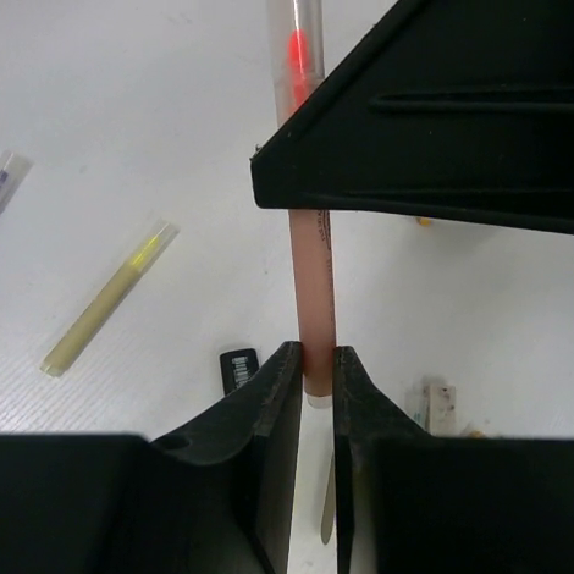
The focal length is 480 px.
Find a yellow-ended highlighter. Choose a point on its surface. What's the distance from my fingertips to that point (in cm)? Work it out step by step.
Where the fingertips would meet: at (315, 355), depth ~ 14.9 cm
Yellow-ended highlighter: at (60, 359), depth ~ 28.4 cm
Ahead = object depth - fingertip depth = 28.4 - 14.9 = 13.5 cm
Right of the fingertips ~ -15.8 cm
Down from the fingertips ~ 1.8 cm
Distance = sqrt(ahead**2 + right**2 + down**2) = sqrt(13.5**2 + (-15.8)**2 + 1.8**2) = 20.9 cm
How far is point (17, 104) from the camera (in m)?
0.319
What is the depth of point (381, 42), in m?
0.093
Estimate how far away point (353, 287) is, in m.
0.352
